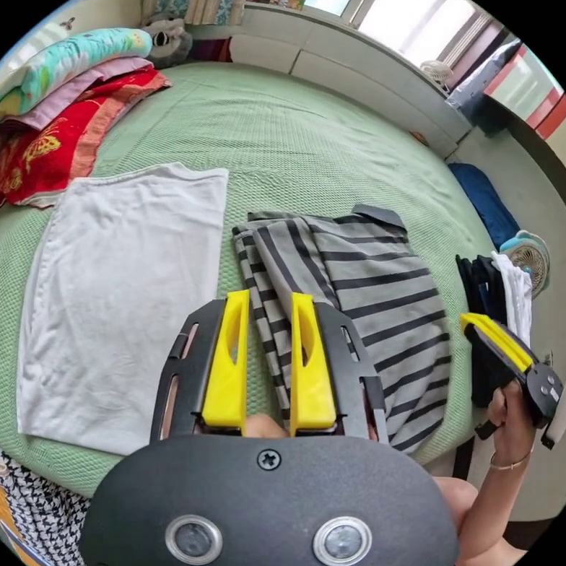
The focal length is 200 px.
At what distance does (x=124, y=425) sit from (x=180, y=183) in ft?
1.17

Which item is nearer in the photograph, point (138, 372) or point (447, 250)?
point (138, 372)

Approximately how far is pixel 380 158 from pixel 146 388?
0.85 metres

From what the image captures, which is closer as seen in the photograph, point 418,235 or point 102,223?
point 102,223

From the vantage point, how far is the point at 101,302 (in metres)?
0.19

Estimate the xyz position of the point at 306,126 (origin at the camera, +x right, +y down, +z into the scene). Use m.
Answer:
(0.074, -0.471, 0.513)

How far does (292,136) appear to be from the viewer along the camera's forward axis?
456mm

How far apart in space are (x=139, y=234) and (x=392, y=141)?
109.6cm

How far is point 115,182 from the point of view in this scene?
259 mm

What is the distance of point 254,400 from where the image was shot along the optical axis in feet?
0.68

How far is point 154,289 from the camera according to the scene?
213 millimetres

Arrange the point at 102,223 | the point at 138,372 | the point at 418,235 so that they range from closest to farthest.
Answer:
1. the point at 138,372
2. the point at 102,223
3. the point at 418,235

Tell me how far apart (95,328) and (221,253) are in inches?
7.50

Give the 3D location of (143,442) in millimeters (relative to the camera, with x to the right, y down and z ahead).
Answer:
(-161, 179, 150)

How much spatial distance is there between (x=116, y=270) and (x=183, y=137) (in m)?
0.35

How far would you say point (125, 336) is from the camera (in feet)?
0.61

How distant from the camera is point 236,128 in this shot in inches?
16.47

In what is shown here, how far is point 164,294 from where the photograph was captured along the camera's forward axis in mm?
215

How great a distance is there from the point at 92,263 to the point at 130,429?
218 millimetres

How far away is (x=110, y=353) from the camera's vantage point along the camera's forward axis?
172 mm

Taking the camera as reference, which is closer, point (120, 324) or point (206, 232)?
point (120, 324)

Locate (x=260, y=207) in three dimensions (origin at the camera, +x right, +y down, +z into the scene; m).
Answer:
(-0.036, -0.123, 0.317)

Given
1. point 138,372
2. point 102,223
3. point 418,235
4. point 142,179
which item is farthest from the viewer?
point 418,235
